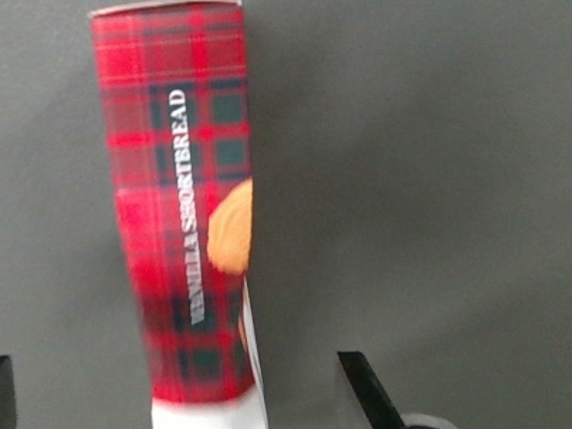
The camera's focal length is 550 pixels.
- Image-frame vertical shift to point the fingers at the box at (179, 202): up
- the box at (179, 202) sideways correction: right: 3 mm
